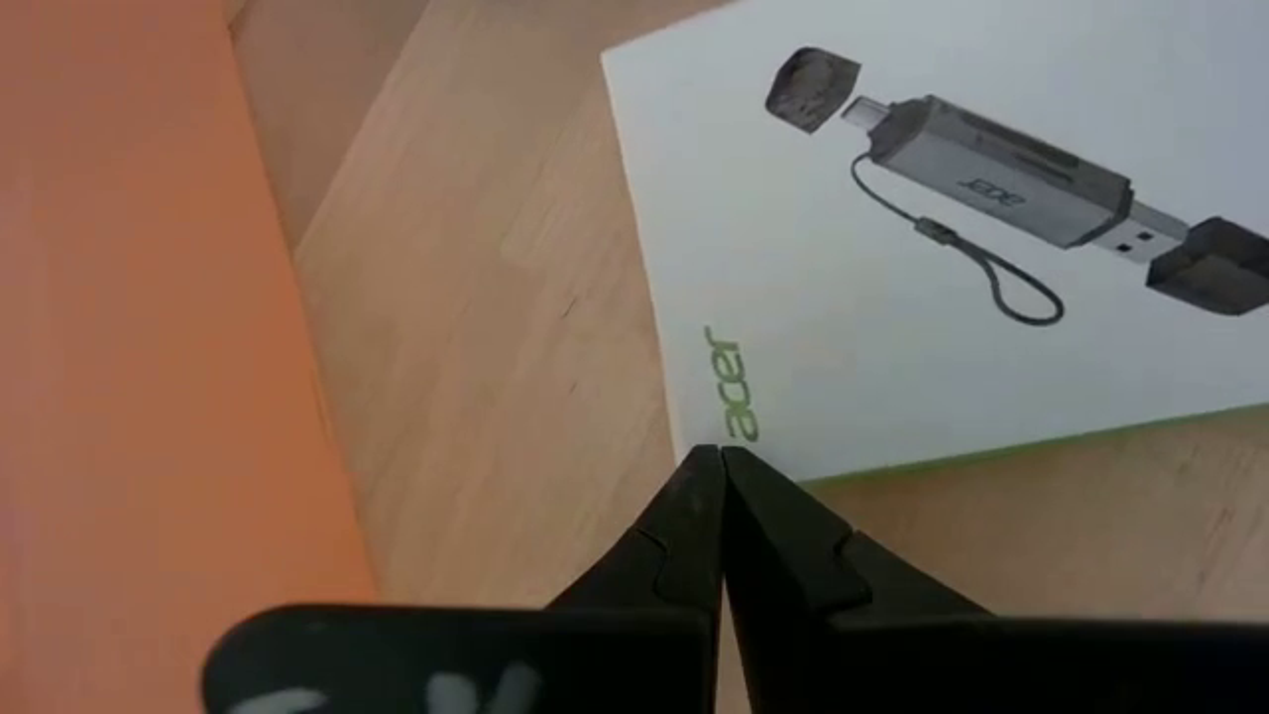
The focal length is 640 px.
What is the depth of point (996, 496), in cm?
10.8
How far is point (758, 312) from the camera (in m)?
0.10
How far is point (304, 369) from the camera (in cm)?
13.6
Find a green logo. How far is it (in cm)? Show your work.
Pixel: (724, 350)
Edges: (722, 342), (746, 438)
Apparent span = √((746 - 722)² + (438 - 342)²) = 99 px
True span ≈ 1.6 cm
Distance from the camera = focal length · true span / apparent span = 640 · 1.6 / 99 = 10.3 cm
